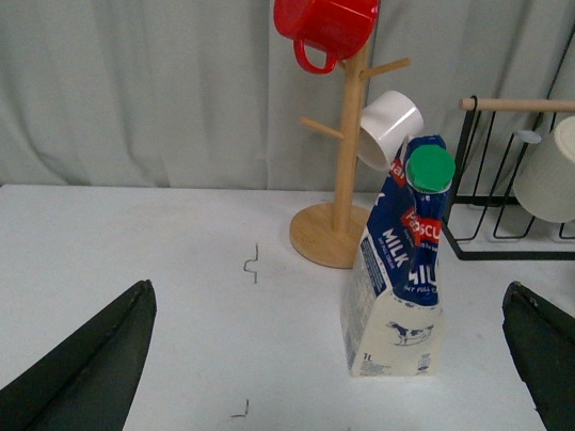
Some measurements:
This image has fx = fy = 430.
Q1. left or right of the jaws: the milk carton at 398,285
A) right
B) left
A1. A) right

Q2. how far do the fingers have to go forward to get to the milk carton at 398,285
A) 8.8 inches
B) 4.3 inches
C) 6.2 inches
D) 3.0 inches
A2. C) 6.2 inches

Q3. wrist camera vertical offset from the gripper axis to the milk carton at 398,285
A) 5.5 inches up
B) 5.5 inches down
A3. B) 5.5 inches down

